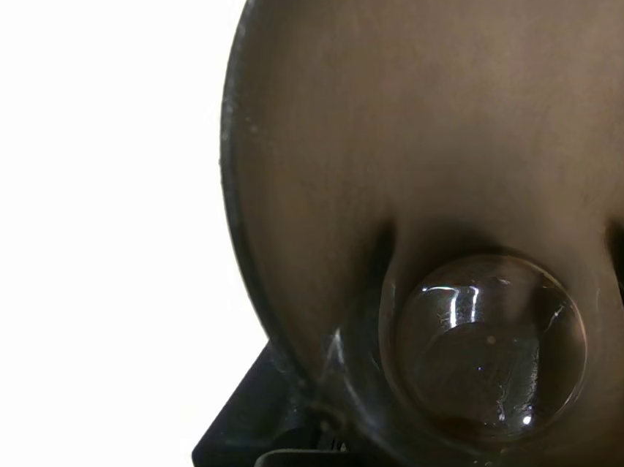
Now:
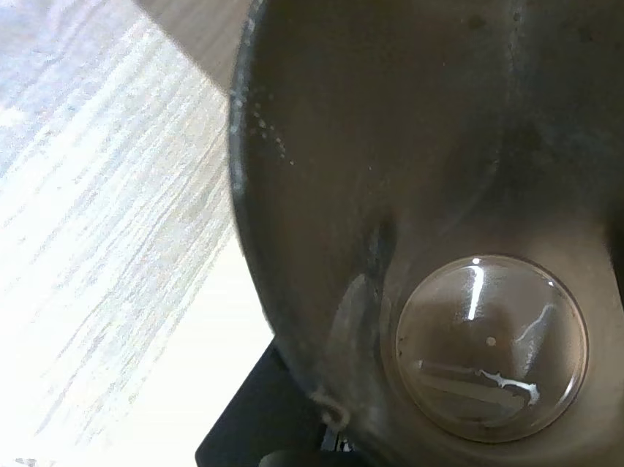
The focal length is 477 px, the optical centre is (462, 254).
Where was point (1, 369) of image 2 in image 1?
out of view
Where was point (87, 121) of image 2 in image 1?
out of view
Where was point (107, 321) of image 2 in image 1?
out of view
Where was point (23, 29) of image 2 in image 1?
out of view
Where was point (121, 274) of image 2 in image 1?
out of view
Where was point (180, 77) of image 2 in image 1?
out of view
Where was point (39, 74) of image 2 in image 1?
out of view
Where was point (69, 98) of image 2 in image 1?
out of view
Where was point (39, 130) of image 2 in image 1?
out of view
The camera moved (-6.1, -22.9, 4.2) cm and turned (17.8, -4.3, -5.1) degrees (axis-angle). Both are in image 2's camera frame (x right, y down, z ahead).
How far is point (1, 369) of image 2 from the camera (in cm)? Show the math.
In image 1: out of view, so can't triangulate
Depth ≈ 12.2 cm
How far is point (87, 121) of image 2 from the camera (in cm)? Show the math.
In image 1: out of view, so can't triangulate
Depth ≈ 12.9 cm
